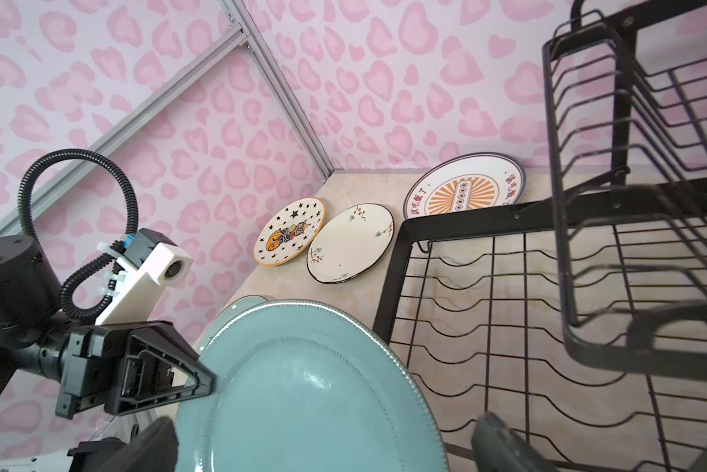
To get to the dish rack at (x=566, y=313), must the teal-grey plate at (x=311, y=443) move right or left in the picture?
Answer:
Right
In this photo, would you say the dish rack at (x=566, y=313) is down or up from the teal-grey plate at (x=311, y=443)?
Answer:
Up
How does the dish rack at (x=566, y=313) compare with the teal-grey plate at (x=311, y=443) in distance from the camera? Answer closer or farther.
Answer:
Closer
